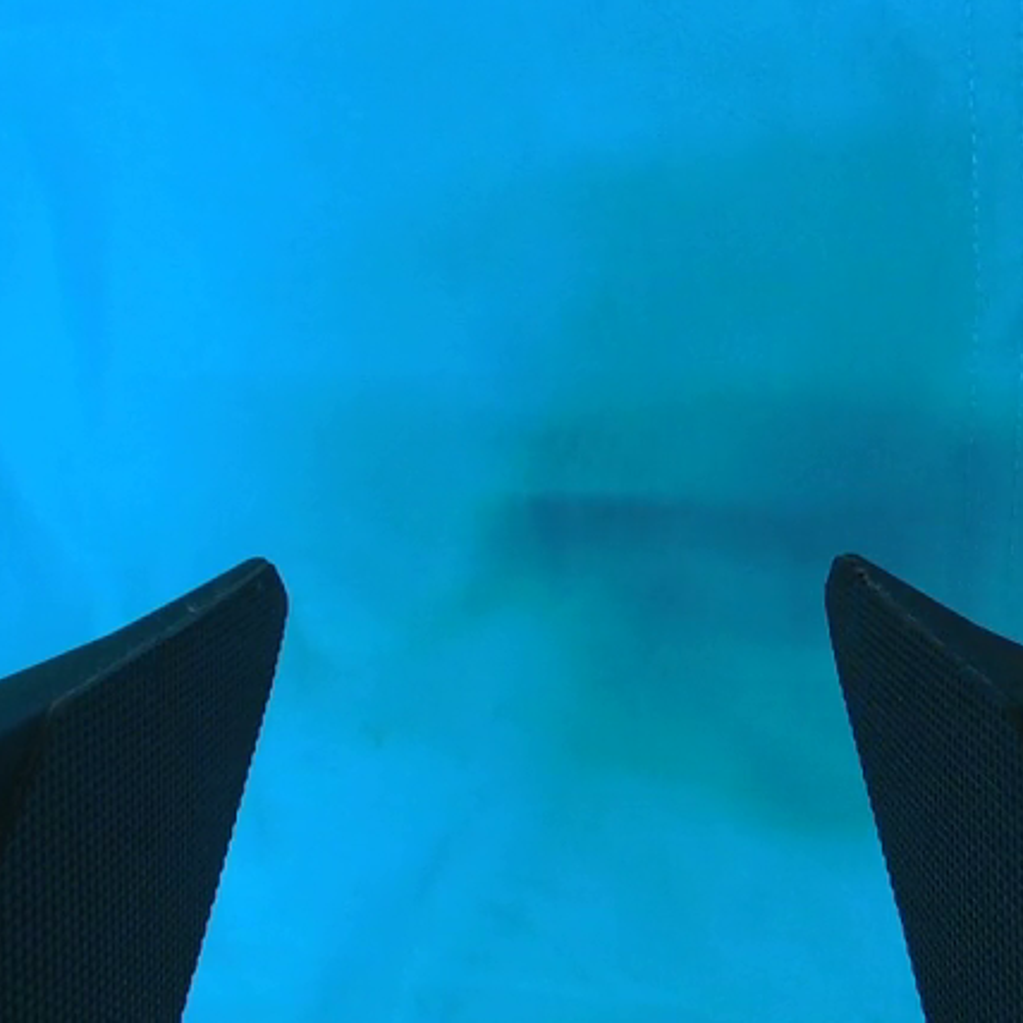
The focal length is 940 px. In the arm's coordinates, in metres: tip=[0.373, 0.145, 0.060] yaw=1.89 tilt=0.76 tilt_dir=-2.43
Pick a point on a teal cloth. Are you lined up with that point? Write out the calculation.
Teal cloth: at (550, 259)
Going straight down, the gripper lands at: (630, 513)
Offset right in the picture ≈ -0.015 m
Offset up in the picture ≈ 0.050 m
Picture right, in the arm's axes = (cos(yaw), sin(yaw)) = (cos(1.89), sin(1.89)) = (-0.314, 0.949)
Picture up, in the arm's axes = (-sin(yaw), cos(yaw)) = (-0.949, -0.314)
Move = offset right × picture right + offset up × picture up = -0.015 × (-0.314, 0.949) + 0.050 × (-0.949, -0.314) = (-0.043, -0.030) m
Target = tip + move = (0.373, 0.145) + (-0.043, -0.030) = (0.330, 0.115) m
Length of the move = √((-0.043)² + (-0.030)²) = 0.052 m
Lined up (within 0.02 m)? 0.052 ≥ 0.02, so no
